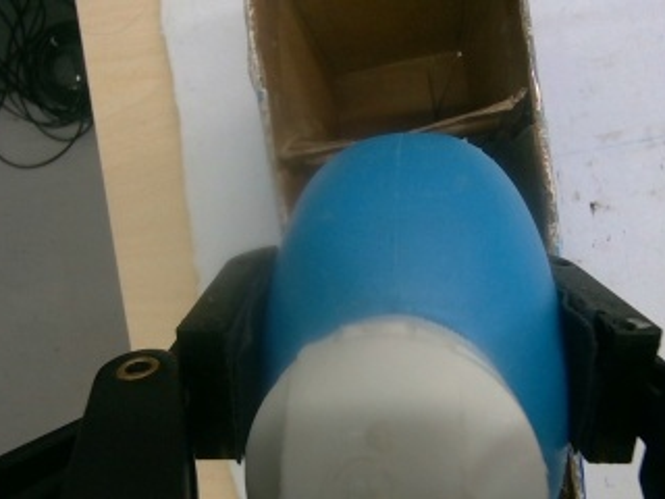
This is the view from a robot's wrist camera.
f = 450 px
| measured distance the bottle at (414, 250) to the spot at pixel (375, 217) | 0.01 m |
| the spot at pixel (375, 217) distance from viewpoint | 0.08 m |
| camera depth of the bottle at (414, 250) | 0.08 m |
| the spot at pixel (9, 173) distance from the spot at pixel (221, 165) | 1.11 m |
